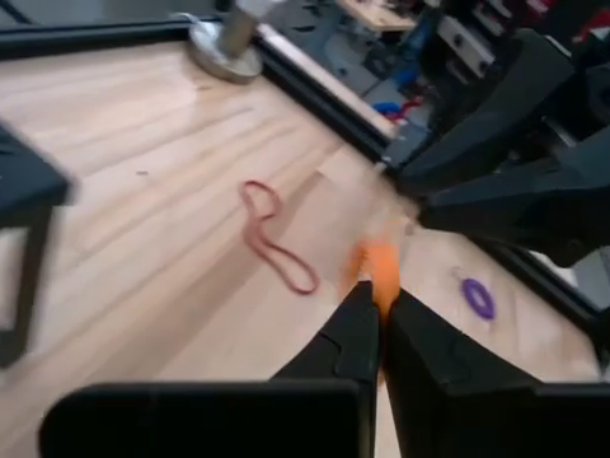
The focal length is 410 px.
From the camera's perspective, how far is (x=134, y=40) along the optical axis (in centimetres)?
49.2

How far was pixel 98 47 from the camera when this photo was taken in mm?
451

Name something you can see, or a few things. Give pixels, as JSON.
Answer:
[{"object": "red rubber band", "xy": [263, 242]}]

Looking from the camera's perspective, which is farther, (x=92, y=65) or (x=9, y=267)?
(x=92, y=65)

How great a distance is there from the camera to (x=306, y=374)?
61 mm

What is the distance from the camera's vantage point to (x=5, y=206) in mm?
132

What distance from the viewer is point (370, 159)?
0.603 meters

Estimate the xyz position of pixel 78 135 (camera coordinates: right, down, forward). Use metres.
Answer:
(-0.186, -0.077, 0.356)

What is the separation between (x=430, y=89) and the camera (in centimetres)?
21.6

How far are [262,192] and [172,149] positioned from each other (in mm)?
94

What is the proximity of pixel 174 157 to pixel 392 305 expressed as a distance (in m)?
0.349

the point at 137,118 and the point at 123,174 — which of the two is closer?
the point at 123,174

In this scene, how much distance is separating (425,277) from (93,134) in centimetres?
36.2

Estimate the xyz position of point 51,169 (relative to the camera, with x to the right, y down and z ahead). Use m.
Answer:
(-0.086, -0.020, 0.148)

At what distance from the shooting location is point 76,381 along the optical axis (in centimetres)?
23.4

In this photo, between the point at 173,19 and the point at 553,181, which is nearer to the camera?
the point at 553,181

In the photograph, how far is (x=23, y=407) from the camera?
0.215 metres

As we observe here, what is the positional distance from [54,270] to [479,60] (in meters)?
0.271
